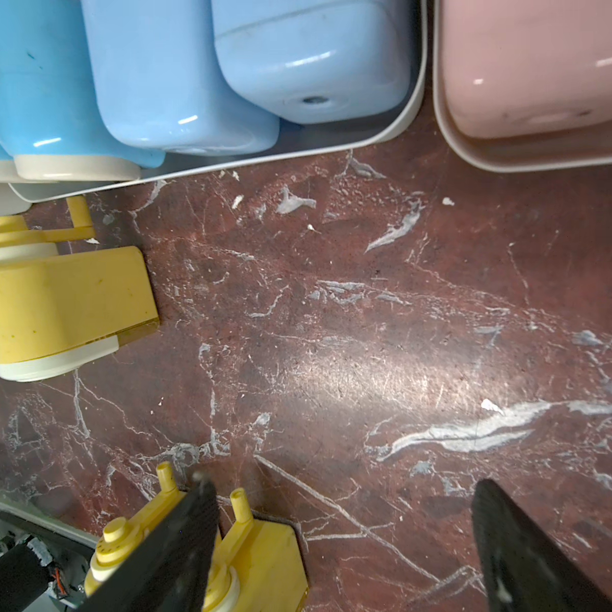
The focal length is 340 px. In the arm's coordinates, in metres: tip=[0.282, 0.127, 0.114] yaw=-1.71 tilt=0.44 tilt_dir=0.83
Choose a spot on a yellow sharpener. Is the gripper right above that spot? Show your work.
Yellow sharpener: pixel (63, 309)
Spot straight below the gripper: (413, 358)
Error right in the picture: about -0.194 m
Error up in the picture: about 0.021 m
Picture right, in the arm's axes = (cos(yaw), sin(yaw)) = (cos(-1.71), sin(-1.71)) = (-0.139, -0.990)
Picture up, in the arm's axes = (-sin(yaw), cos(yaw)) = (0.990, -0.139)
Move = error right * picture right + error up * picture up = -0.194 * (-0.139, -0.990) + 0.021 * (0.990, -0.139) = (0.048, 0.189) m
Target = tip + move = (0.282, 0.127) + (0.048, 0.189) = (0.330, 0.316) m
Distance to move = sqrt(0.048^2 + 0.189^2) = 0.195 m
Lined up (within 0.02 m)? 0.195 >= 0.02, so no
